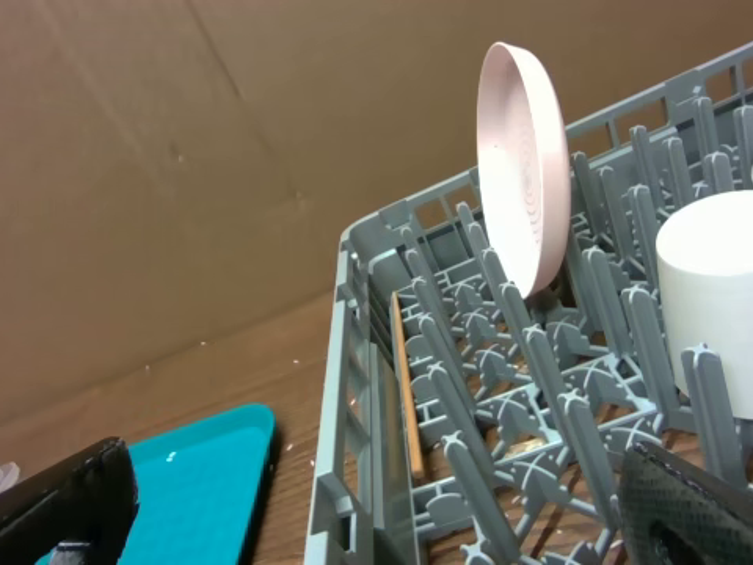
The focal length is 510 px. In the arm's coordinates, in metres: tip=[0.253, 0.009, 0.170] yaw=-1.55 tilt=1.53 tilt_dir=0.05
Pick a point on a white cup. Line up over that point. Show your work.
White cup: at (744, 261)
Where the gripper would land: below the image
Offset right in the image ≈ 0.126 m
Offset up in the image ≈ 0.113 m
Image right, in the arm's axes = (cos(yaw), sin(yaw)) = (cos(-1.55), sin(-1.55)) = (0.021, -1.000)
Image up, in the arm's axes = (-sin(yaw), cos(yaw)) = (1.000, 0.021)
Move = offset right × image right + offset up × image up = 0.126 × (0.021, -1.000) + 0.113 × (1.000, 0.021) = (0.116, -0.124) m
New position = tip + move = (0.253, 0.009) + (0.116, -0.124) = (0.369, -0.115) m
Length of the move = √(0.116² + (-0.124)²) = 0.170 m
Lined up to begin with (within 0.02 m)? 0.170 ≥ 0.02, so no
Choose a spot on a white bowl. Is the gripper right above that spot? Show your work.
White bowl: at (513, 212)
Where the gripper would land: below the image
Offset right in the image ≈ 0.070 m
Offset up in the image ≈ 0.324 m
Image right, in the arm's axes = (cos(yaw), sin(yaw)) = (cos(-1.55), sin(-1.55)) = (0.021, -1.000)
Image up, in the arm's axes = (-sin(yaw), cos(yaw)) = (1.000, 0.021)
Move = offset right × image right + offset up × image up = 0.070 × (0.021, -1.000) + 0.324 × (1.000, 0.021) = (0.325, -0.063) m
New position = tip + move = (0.253, 0.009) + (0.325, -0.063) = (0.578, -0.054) m
Length of the move = √(0.325² + (-0.063)²) = 0.331 m
Lined up (within 0.02 m)? 0.331 ≥ 0.02, so no
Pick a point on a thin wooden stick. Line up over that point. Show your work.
Thin wooden stick: at (396, 303)
Where the gripper would land: below the image
Offset right in the image ≈ -0.059 m
Offset up in the image ≈ 0.362 m
Image right, in the arm's axes = (cos(yaw), sin(yaw)) = (cos(-1.55), sin(-1.55)) = (0.021, -1.000)
Image up, in the arm's axes = (-sin(yaw), cos(yaw)) = (1.000, 0.021)
Move = offset right × image right + offset up × image up = -0.059 × (0.021, -1.000) + 0.362 × (1.000, 0.021) = (0.361, 0.067) m
New position = tip + move = (0.253, 0.009) + (0.361, 0.067) = (0.614, 0.076) m
Length of the move = √(0.361² + 0.067²) = 0.367 m
Lined up to begin with (within 0.02 m)? 0.367 ≥ 0.02, so no
